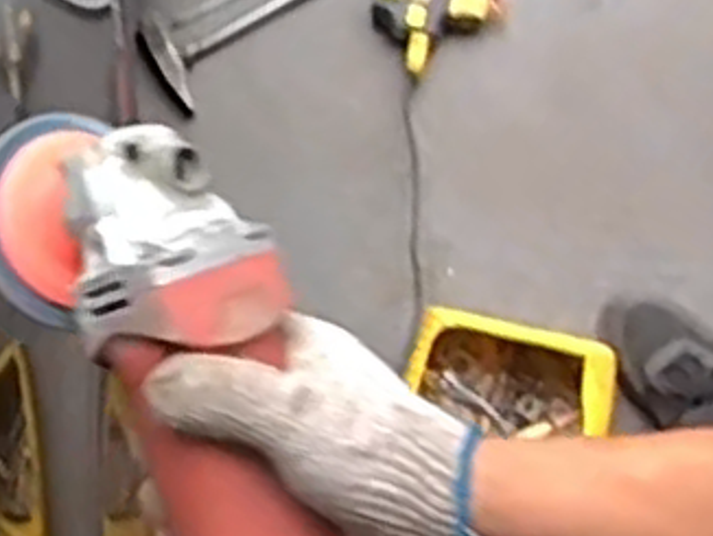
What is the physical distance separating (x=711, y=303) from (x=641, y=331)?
105 mm

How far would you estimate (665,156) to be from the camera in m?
1.462

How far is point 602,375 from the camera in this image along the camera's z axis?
1324 mm

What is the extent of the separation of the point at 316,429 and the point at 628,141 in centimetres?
105.5

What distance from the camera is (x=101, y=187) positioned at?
499mm

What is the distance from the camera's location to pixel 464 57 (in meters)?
1.457

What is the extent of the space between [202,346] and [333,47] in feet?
3.301

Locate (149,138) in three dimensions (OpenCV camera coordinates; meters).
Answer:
(-0.081, -0.051, 0.516)

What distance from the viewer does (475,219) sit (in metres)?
1.441

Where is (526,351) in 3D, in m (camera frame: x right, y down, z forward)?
(0.175, 0.085, 1.401)

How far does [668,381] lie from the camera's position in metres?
1.336

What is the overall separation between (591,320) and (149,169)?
975mm

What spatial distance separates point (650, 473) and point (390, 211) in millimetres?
964

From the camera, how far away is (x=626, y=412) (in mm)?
1383

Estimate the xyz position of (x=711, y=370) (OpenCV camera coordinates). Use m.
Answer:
(0.348, 0.100, 1.337)

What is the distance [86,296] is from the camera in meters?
0.503

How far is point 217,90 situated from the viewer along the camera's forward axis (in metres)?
1.442

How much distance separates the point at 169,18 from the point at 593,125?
49.0 centimetres
